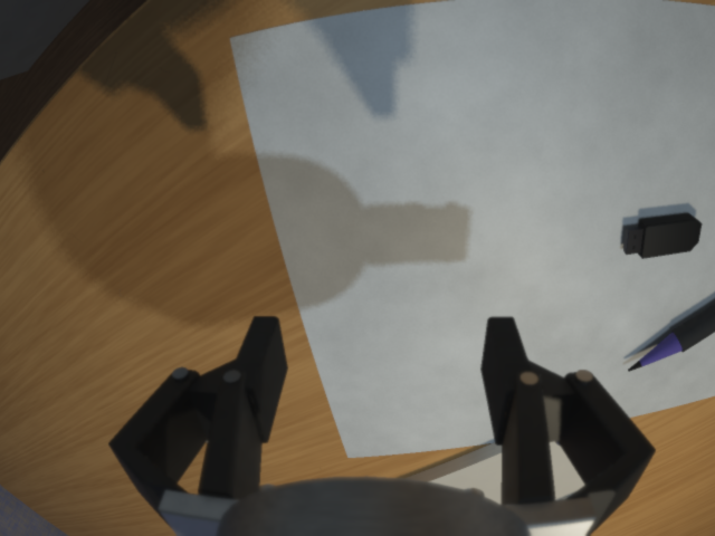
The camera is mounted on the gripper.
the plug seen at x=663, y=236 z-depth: 20.0 centimetres
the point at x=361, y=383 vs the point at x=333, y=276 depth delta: 3.8 centimetres
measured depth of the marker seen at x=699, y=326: 22.4 centimetres
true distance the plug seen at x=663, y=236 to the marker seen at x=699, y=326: 7.6 centimetres
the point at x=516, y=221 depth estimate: 21.2 centimetres
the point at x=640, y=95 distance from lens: 17.4 centimetres
